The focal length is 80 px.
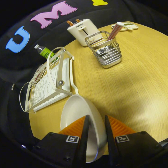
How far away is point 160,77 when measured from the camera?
0.119 m

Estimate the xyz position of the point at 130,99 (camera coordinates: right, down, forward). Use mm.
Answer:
(105, 41, 149)

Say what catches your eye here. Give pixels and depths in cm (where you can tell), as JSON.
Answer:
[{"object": "spoon", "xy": [114, 31], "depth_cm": 10.3}, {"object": "basket", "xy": [107, 52]}]

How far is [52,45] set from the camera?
1.909 ft

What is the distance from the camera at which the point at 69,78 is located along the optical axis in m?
0.284

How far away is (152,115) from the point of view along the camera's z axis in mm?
99

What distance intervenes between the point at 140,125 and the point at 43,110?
415 millimetres

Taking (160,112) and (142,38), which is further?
(142,38)

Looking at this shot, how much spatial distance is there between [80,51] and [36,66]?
0.657m

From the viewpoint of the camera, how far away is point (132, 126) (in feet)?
0.384

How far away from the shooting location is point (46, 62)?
0.613 ft

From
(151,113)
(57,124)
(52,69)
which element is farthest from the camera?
(52,69)

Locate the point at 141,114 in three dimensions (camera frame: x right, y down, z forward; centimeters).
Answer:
(12.0, 7.6, 11.9)

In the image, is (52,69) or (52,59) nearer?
(52,59)

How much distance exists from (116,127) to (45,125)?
368 mm

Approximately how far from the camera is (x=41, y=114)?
13.76 inches

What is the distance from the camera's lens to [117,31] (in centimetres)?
9.8

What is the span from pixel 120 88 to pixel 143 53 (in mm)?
165
